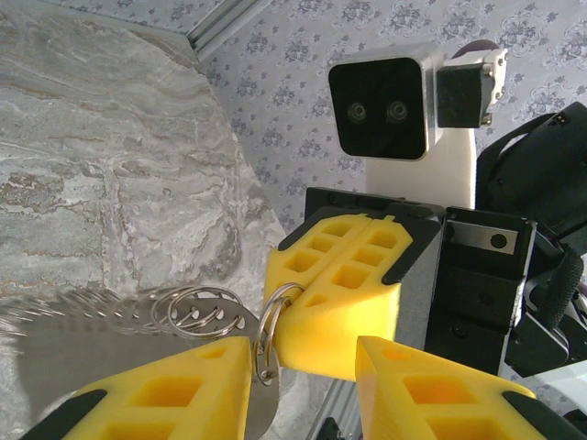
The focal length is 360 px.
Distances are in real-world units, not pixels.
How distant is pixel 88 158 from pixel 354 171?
460 mm

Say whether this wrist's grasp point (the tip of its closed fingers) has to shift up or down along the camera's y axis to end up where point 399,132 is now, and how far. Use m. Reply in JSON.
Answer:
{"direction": "up", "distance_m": 0.071}

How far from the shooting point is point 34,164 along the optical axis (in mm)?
374

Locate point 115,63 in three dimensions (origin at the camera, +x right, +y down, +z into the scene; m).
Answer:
(-0.265, -0.227, 0.516)

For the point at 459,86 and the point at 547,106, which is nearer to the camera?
the point at 459,86

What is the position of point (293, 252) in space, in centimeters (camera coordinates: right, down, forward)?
(-0.2, 1.2, 13.0)

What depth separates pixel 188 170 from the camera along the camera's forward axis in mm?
563

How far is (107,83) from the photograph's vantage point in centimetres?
49.2

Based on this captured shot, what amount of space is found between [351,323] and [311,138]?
0.65m

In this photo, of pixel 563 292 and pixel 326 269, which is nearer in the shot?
pixel 326 269

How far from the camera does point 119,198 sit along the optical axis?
44.4cm

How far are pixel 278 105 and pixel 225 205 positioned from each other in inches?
10.23

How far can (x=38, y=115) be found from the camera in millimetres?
397

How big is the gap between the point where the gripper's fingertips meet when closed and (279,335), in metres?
0.01

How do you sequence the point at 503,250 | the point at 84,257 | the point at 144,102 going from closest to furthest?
the point at 503,250
the point at 84,257
the point at 144,102

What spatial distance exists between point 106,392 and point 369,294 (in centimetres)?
7.0

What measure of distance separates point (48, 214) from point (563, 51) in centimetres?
71.4

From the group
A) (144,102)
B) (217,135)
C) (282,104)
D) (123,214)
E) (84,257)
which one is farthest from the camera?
(282,104)

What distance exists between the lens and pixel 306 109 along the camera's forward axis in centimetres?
71.2

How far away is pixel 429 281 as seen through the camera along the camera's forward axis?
0.425 feet

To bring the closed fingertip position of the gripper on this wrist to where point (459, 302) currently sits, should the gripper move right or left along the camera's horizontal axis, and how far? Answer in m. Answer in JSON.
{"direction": "right", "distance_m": 0.066}

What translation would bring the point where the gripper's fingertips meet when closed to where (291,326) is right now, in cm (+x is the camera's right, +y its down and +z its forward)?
(-0.3, -0.5, 0.9)

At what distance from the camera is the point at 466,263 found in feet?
0.50

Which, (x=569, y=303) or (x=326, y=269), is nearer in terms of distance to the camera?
(x=326, y=269)

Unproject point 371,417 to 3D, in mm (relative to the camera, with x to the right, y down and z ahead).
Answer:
(16, 42, 76)

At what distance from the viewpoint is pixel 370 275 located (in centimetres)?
11.3

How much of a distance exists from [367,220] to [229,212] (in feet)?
1.59
